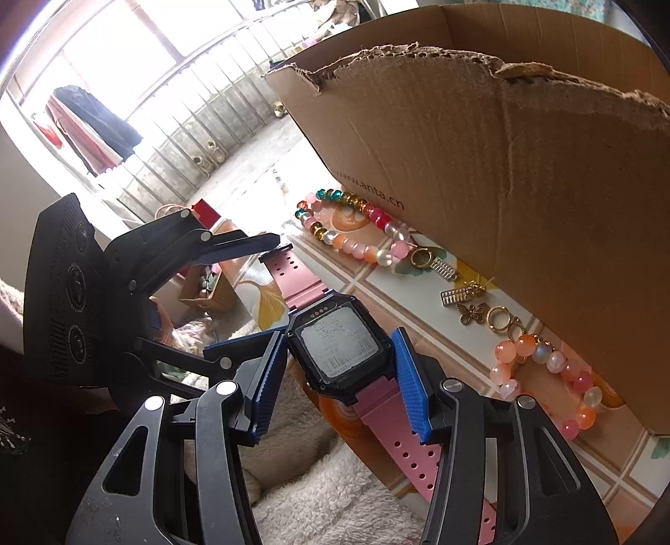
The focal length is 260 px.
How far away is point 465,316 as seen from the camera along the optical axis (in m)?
0.137

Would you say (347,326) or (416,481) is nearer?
(416,481)

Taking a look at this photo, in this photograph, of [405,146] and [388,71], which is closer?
[388,71]

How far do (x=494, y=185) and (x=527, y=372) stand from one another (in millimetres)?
100

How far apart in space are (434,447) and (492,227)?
100 millimetres

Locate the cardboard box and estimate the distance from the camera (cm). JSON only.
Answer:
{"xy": [523, 167], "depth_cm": 5.8}

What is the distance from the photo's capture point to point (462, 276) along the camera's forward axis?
14.9 centimetres

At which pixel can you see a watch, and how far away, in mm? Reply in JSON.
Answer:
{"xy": [339, 352], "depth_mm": 125}

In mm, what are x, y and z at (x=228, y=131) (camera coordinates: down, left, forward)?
(-1283, 1023, 1895)

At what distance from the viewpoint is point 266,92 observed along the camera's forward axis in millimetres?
1874

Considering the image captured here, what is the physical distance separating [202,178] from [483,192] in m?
2.476

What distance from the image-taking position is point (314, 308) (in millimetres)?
142

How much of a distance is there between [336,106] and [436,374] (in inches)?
5.38

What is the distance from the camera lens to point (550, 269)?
0.079 meters

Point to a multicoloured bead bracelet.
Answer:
(351, 221)

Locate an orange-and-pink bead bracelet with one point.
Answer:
[544, 377]

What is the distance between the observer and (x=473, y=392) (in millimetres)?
71

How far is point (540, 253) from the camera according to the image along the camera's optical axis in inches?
3.14

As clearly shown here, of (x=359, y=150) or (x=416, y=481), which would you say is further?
(x=359, y=150)

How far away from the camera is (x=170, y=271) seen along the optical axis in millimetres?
155

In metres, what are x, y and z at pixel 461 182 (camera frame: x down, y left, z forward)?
(-0.038, -0.049, 0.093)
